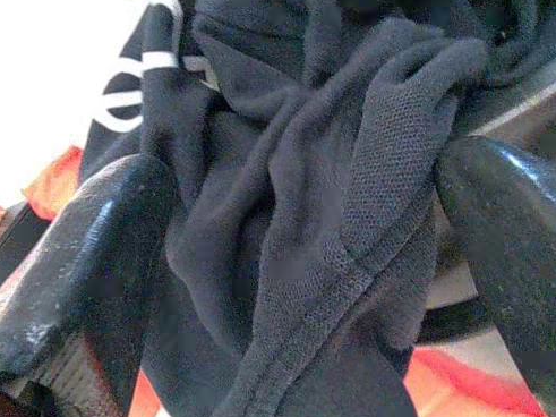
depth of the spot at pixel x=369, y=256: 104 millimetres
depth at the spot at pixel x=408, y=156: 99 millimetres
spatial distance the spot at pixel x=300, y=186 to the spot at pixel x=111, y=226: 56 millimetres
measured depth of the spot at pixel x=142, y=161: 89 millimetres
